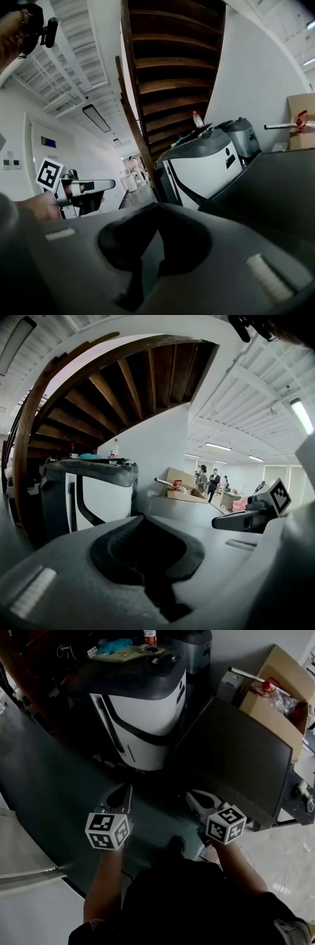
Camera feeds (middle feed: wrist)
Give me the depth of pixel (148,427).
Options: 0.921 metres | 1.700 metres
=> 1.700 metres
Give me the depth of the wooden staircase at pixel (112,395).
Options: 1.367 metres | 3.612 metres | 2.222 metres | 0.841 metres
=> 0.841 metres
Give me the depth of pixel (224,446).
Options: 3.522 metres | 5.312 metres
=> 3.522 metres
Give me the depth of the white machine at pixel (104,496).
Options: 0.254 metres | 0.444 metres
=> 0.444 metres
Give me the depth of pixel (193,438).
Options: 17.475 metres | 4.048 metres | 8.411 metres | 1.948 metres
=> 4.048 metres
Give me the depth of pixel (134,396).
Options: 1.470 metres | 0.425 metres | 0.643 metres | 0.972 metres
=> 0.972 metres
